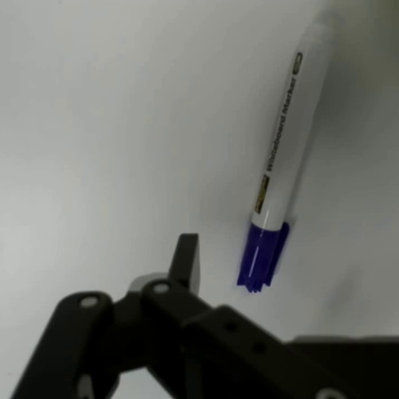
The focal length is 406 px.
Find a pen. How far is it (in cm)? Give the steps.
Location: (291, 129)
Edges: (270, 145), (305, 153)
Size in the image = √((305 − 270)² + (153 − 145)²) = 36 px
True size ≈ 1.7 cm
Distance = focal length × true size / size in the image = 406 × 1.7 / 36 = 19.2 cm
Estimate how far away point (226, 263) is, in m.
0.225
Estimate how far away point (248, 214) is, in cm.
21.4
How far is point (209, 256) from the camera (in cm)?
22.4
